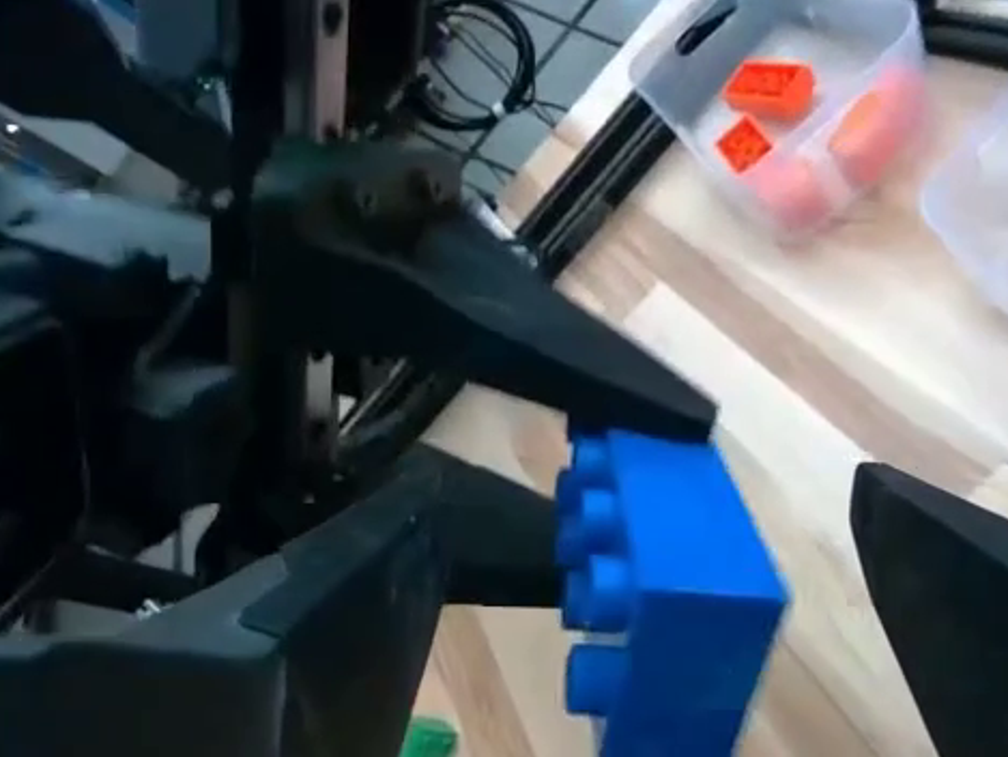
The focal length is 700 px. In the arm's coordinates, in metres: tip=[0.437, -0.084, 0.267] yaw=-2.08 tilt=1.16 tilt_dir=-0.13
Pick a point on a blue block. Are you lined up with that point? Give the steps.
Blue block: at (673, 590)
Spot straight below the gripper: (649, 499)
Offset right in the image ≈ 0.011 m
Offset up in the image ≈ -0.021 m
Image right, in the arm's axes = (cos(yaw), sin(yaw)) = (cos(-2.08), sin(-2.08)) = (-0.487, -0.873)
Image up, in the arm's axes = (-sin(yaw), cos(yaw)) = (0.873, -0.487)
Move = offset right * image right + offset up * image up = 0.011 * (-0.487, -0.873) + (-0.021) * (0.873, -0.487) = (-0.024, 0.001) m
Target = tip + move = (0.437, -0.084) + (-0.024, 0.001) = (0.413, -0.083) m
Distance to move = sqrt((-0.024)^2 + 0.001^2) = 0.024 m
Lined up (within 0.02 m)? 0.024 >= 0.02, so no
